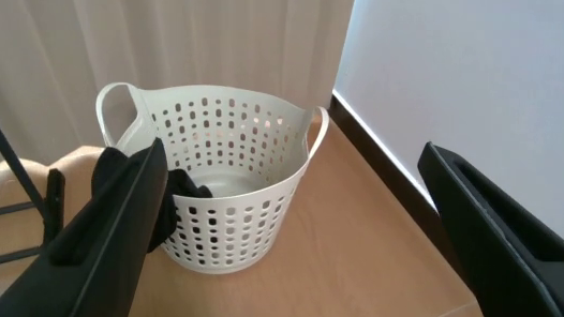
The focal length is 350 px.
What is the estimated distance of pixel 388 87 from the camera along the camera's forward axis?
106.3 centimetres

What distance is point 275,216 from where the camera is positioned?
719 mm

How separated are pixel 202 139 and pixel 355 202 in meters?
0.48

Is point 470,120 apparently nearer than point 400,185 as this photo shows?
Yes

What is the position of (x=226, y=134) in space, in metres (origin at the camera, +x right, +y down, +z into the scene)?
(-0.147, -0.064, 0.928)

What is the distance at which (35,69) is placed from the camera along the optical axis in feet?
2.80

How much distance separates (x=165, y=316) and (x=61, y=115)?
0.63 meters

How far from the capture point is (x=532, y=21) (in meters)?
0.68

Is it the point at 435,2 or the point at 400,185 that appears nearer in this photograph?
the point at 435,2

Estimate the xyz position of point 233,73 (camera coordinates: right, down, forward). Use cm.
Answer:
(-14.7, -25.6, 105.1)

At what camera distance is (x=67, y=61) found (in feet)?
2.85

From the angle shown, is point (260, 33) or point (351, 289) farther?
point (260, 33)

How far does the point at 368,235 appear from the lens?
95.2 cm

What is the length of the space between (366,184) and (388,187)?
7.3cm

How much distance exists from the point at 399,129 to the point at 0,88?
3.594 feet

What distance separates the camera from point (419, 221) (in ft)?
3.28

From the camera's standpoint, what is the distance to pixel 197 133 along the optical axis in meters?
0.92

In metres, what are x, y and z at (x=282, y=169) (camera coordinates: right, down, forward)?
(0.002, 0.029, 0.872)

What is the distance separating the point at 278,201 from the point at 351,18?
0.74 meters

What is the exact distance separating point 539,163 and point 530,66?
19.5 cm

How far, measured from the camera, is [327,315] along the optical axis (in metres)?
0.77
